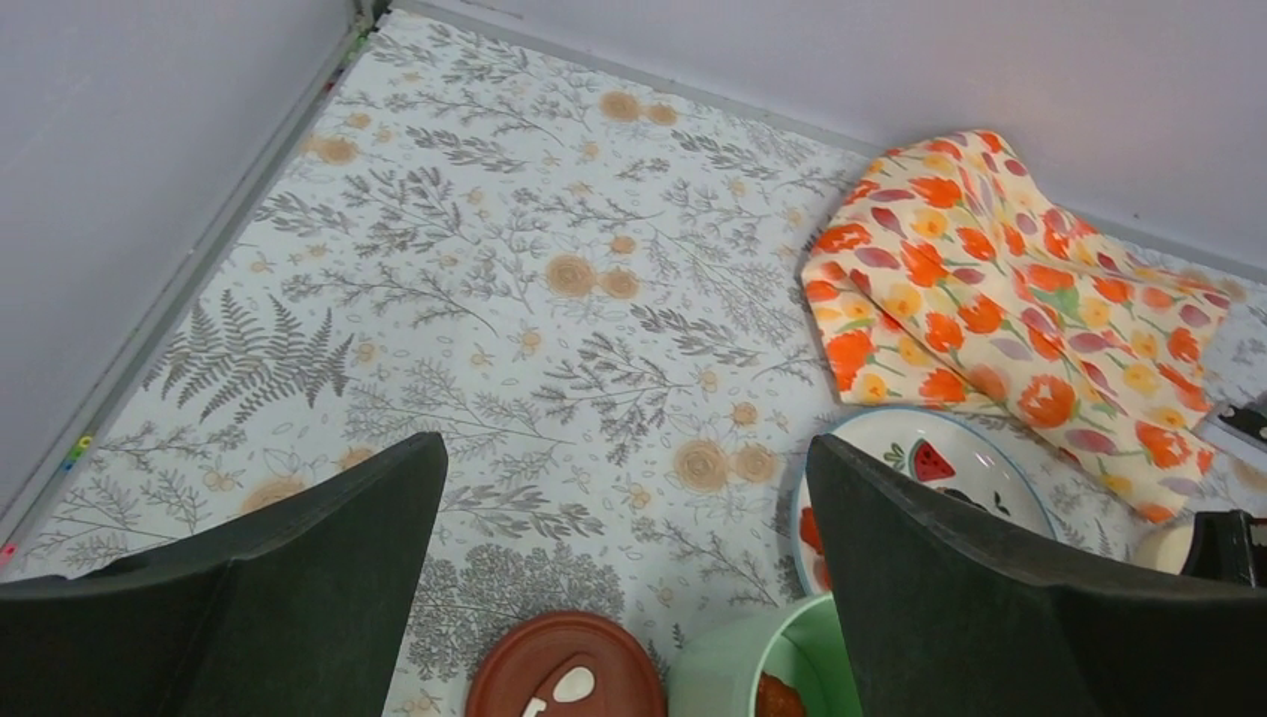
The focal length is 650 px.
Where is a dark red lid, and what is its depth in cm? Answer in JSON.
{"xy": [570, 665], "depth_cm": 37.2}
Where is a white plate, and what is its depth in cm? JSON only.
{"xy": [916, 439], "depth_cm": 49.3}
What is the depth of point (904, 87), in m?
0.607
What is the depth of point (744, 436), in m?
0.478
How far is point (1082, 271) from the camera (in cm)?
59.3
